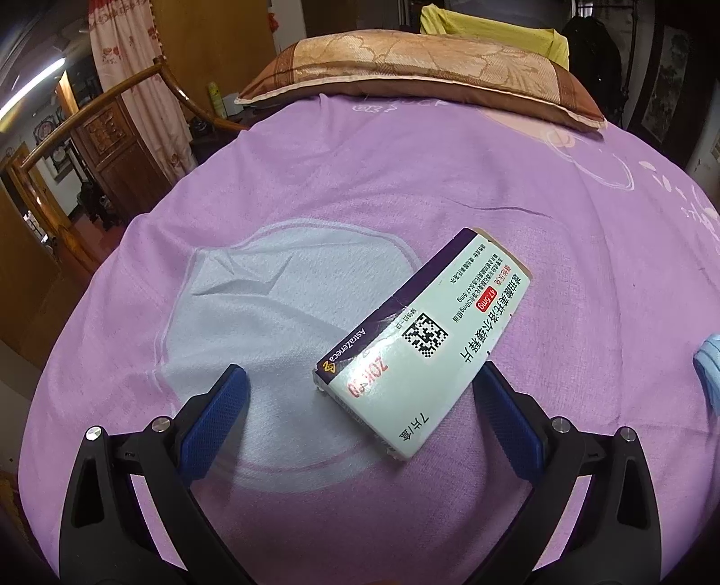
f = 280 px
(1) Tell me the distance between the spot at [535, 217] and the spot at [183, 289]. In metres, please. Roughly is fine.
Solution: 0.24
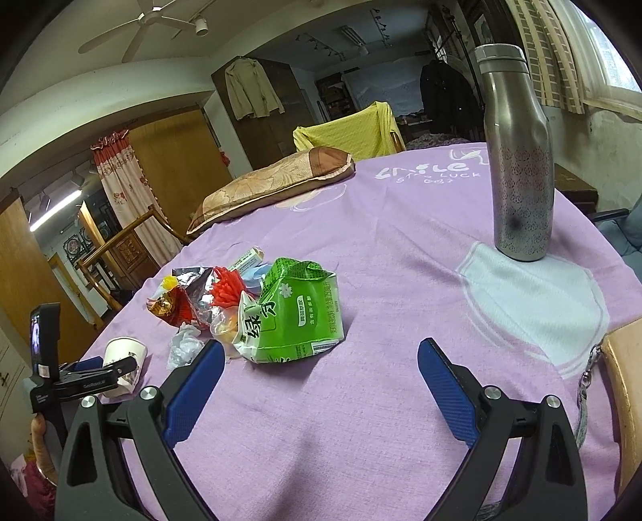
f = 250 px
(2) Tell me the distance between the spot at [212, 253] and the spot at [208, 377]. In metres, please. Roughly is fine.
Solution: 0.51
